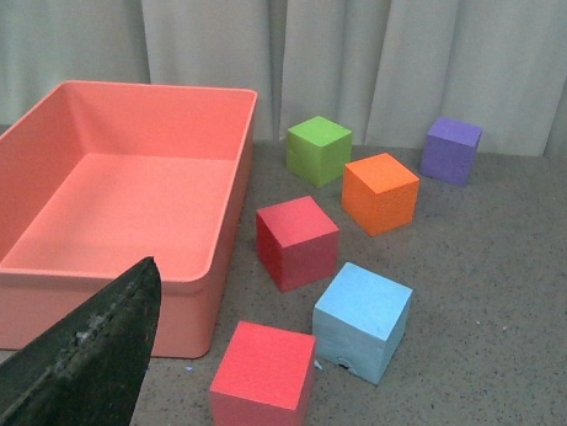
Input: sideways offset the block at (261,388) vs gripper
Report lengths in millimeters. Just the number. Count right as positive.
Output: -46
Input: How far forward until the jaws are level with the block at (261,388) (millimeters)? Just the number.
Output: 133
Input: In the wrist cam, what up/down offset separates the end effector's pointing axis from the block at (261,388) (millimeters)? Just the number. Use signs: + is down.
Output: 207
